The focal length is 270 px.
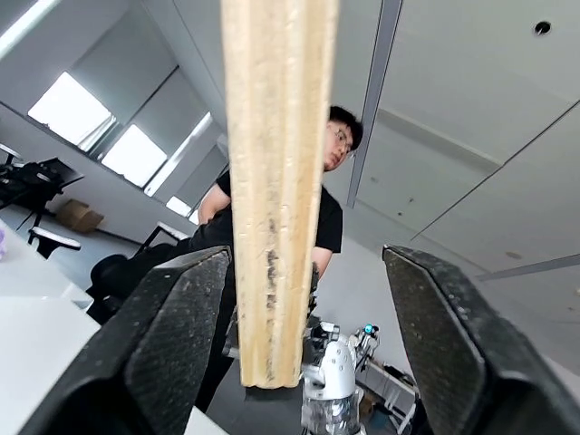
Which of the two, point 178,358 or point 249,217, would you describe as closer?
point 178,358

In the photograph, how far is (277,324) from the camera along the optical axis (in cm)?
13.3

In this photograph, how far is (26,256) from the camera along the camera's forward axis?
29.06 inches

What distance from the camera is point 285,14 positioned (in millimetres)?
87

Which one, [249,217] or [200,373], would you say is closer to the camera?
[200,373]

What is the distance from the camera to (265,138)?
0.101 m

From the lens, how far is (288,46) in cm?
9.0

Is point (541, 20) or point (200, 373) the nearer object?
point (200, 373)

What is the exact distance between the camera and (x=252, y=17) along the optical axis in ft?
0.285

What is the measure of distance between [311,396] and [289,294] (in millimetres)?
246

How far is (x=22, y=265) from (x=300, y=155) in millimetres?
919

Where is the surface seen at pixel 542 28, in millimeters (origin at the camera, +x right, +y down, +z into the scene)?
(1209, -1034, 1336)

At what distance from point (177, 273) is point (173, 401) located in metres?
0.029

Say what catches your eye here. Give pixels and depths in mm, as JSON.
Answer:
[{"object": "wooden bar", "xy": [276, 181], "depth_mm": 107}]

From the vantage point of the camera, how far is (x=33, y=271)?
703mm

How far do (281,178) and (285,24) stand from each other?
0.049 m

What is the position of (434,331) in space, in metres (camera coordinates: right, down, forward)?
(0.032, 0.023, 0.066)

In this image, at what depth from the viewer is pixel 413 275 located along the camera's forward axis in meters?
0.076
